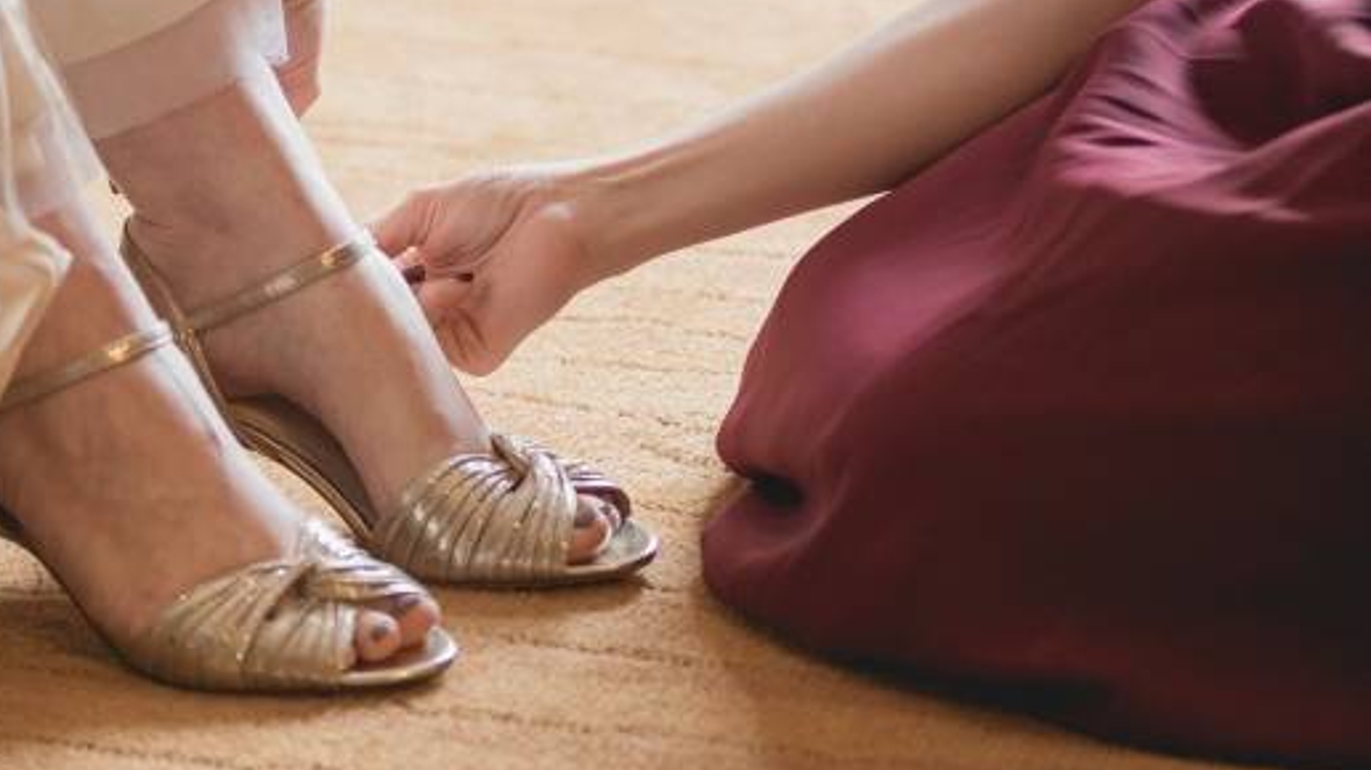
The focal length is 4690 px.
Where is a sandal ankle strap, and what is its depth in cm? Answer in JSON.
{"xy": [274, 285], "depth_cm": 182.5}
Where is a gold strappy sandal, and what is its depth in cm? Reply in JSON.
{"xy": [442, 503], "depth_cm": 179.6}
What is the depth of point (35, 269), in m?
1.66
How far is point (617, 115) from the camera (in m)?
2.49
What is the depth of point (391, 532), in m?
1.80
